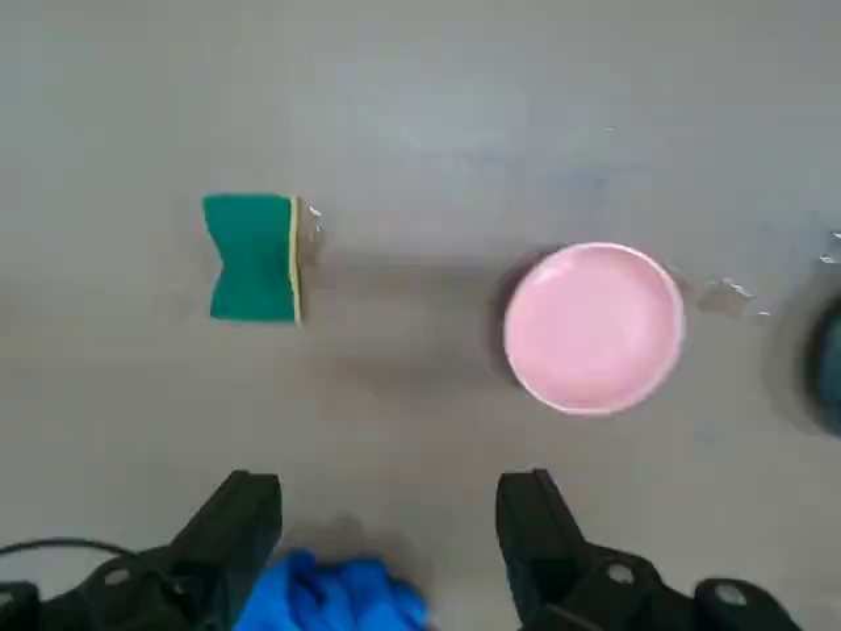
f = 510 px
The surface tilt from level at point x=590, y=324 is 2 deg.
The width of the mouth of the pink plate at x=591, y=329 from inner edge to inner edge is 12.7 cm.
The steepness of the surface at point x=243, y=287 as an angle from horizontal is 5 deg.
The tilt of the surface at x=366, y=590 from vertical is 61 deg.
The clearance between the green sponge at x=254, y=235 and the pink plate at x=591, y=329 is 16.4 cm.
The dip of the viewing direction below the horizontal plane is 76 deg.
